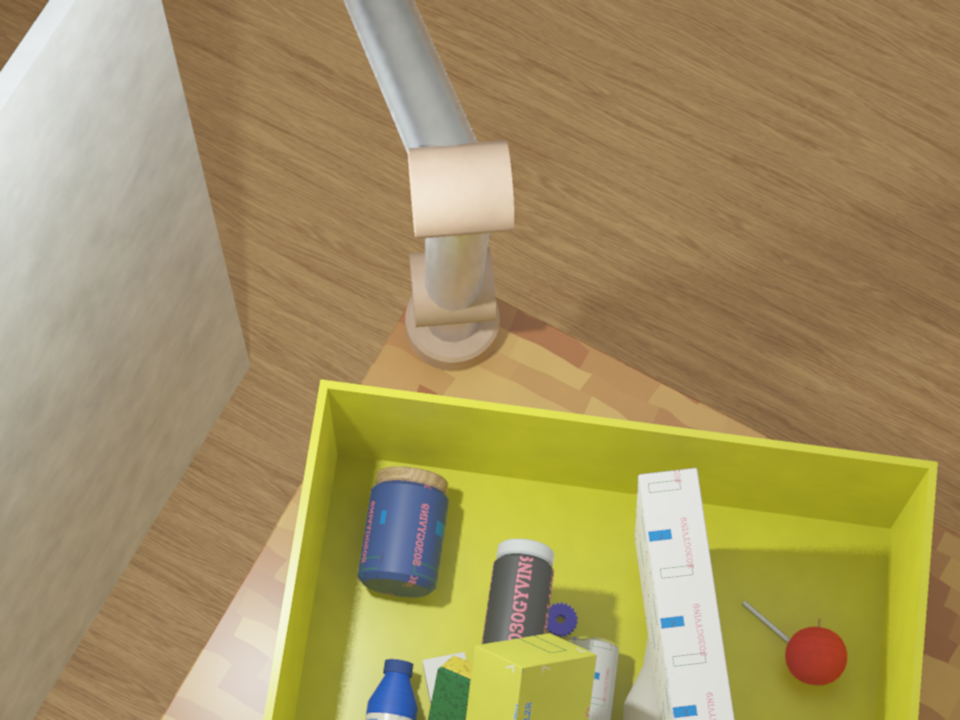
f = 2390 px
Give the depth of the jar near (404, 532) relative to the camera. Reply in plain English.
The camera is 2.41 m from the jar near (404, 532).

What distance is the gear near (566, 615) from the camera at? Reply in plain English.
Somewhere near 2.46 m.

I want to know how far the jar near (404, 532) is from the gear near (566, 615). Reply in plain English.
Close to 0.19 m.

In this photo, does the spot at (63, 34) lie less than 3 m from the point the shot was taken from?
yes

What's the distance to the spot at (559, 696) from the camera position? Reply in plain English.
Around 2.22 m.

